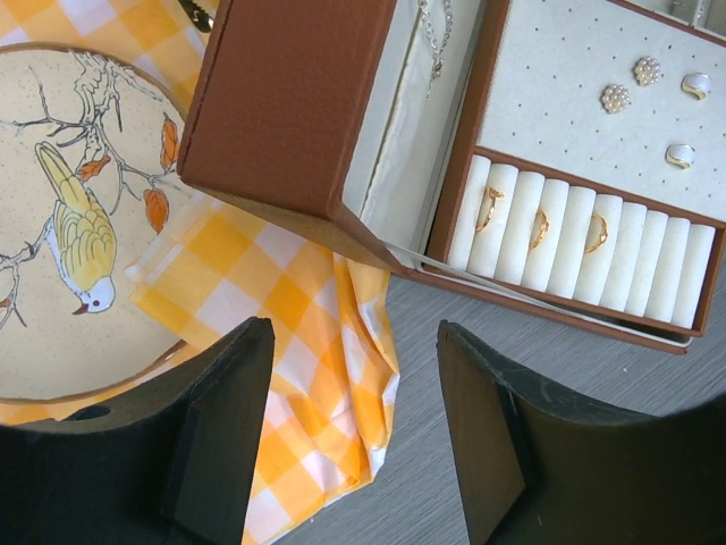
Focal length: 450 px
Q1. Please estimate the fingertips' distance from the brown lid. In mm, please.
A1. About 93 millimeters

Q2. Fingertips to the box @ (319, 131), what's the distance, in mm?
A2. About 90 millimeters

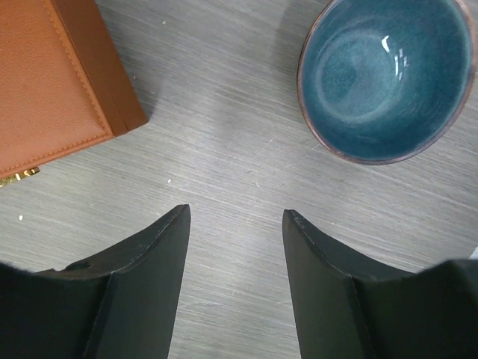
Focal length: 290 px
Q3. Please estimate the fingertips' distance from the blue bowl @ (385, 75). In mm, please.
A3. About 226 millimeters

